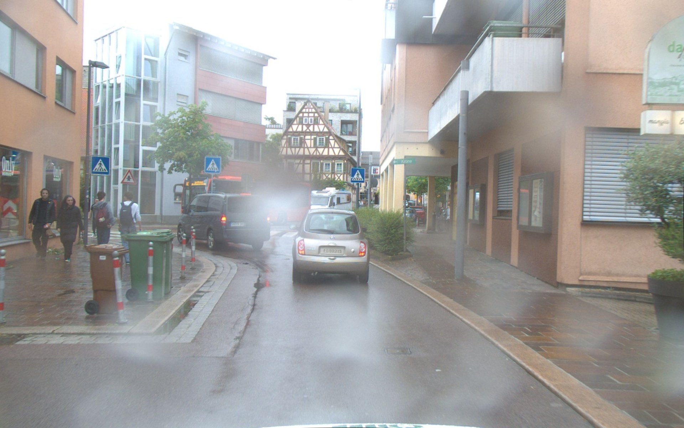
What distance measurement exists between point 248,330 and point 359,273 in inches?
188

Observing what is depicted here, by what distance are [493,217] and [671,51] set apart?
966 cm

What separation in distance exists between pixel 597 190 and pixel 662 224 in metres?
4.57

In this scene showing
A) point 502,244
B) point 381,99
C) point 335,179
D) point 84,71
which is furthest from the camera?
point 335,179

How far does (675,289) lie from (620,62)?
214 inches

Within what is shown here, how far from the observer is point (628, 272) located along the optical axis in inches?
434

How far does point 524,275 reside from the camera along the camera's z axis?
510 inches

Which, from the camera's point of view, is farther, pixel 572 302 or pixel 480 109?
pixel 480 109

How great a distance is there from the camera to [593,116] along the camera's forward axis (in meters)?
11.0

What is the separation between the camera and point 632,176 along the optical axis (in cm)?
722

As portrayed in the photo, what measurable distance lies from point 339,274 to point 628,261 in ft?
18.4

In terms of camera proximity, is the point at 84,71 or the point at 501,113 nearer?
the point at 501,113

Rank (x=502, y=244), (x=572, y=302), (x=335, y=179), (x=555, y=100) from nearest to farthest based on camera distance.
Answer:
1. (x=572, y=302)
2. (x=555, y=100)
3. (x=502, y=244)
4. (x=335, y=179)

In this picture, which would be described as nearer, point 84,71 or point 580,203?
point 580,203

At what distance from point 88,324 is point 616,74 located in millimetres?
9945

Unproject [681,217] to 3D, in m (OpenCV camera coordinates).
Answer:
(3.91, 0.08, 6.73)

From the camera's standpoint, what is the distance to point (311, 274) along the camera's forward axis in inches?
461

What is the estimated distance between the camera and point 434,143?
2028 cm

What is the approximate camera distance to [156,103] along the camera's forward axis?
40.1 metres

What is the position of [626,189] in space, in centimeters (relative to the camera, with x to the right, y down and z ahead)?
(338, -24, 697)

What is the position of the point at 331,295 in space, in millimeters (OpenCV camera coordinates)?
(-335, 1620, 11582)

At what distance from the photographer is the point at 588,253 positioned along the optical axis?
11091mm

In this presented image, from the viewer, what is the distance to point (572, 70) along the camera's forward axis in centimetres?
1100
